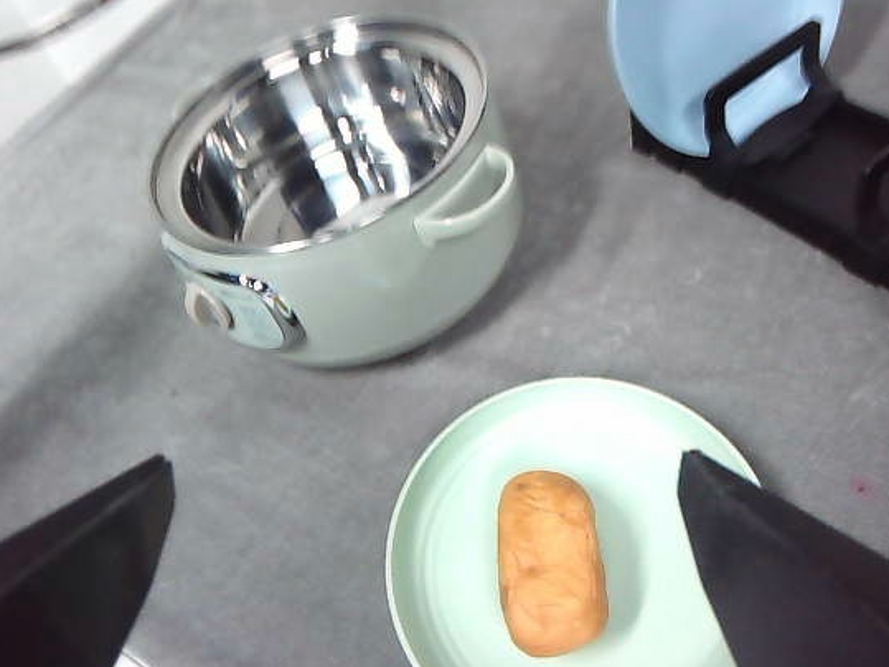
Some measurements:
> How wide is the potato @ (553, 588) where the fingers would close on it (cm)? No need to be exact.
Something like 5 cm.
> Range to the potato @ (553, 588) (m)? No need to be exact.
Maybe 0.35 m.
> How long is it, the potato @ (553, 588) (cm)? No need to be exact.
It measures roughly 9 cm.
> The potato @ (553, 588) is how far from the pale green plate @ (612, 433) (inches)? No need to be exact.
My estimate is 5 in.
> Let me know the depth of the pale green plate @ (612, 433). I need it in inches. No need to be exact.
The depth is 17 in.
